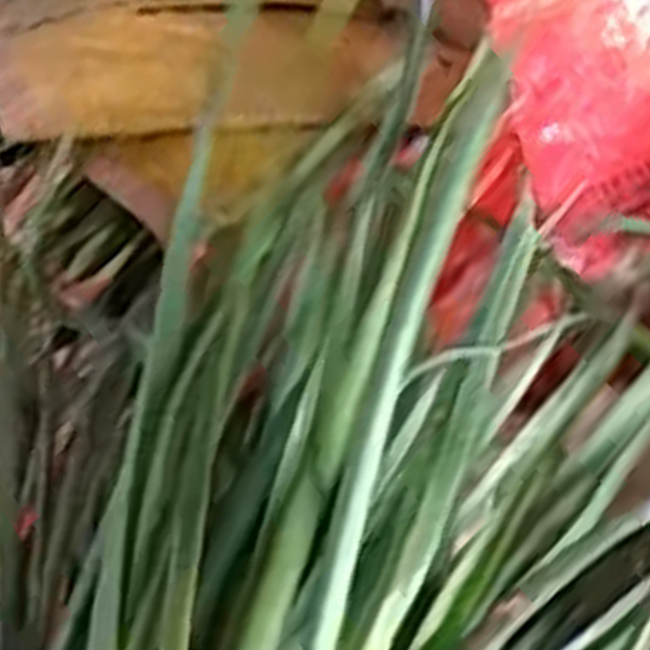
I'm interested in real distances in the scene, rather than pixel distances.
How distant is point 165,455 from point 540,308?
0.629 feet

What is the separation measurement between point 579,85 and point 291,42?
5.20 inches

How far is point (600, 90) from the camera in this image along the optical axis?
0.553 m

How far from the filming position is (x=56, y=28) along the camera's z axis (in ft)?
1.919

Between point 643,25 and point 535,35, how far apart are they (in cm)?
6.8

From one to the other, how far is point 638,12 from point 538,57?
0.068m

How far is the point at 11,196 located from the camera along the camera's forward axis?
568mm

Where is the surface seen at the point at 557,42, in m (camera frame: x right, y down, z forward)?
(0.091, -0.111, 0.540)

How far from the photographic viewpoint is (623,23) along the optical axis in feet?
1.863

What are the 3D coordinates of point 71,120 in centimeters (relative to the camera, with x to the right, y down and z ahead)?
(-10.6, -8.6, 56.9)

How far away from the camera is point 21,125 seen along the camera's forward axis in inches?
22.70

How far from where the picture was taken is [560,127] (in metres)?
0.531

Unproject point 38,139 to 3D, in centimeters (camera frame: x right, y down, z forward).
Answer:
(-12.1, -7.8, 57.4)

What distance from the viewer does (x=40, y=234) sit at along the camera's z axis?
56.0 cm

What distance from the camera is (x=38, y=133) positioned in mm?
574

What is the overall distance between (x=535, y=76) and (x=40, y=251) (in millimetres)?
208

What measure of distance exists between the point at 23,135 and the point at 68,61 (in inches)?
1.49

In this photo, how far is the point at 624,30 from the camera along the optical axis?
56.9cm
